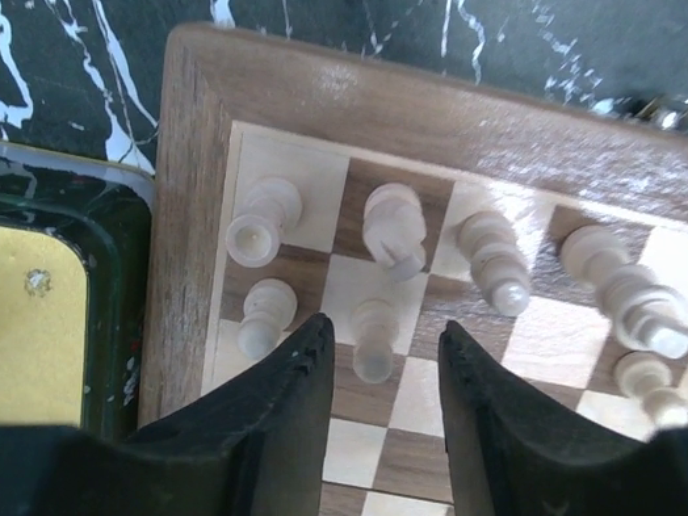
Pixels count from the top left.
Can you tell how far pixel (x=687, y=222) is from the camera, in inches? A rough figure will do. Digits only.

6

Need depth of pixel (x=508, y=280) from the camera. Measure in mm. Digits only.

128

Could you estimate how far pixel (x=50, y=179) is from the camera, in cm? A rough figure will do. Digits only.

17

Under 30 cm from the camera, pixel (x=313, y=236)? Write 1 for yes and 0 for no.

1

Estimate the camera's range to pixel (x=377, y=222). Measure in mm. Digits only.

136

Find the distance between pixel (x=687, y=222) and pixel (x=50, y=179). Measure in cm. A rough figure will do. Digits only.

19

